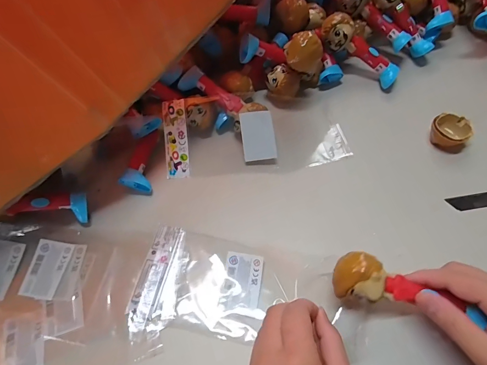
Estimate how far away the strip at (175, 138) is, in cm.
38.7
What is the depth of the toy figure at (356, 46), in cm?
42.6
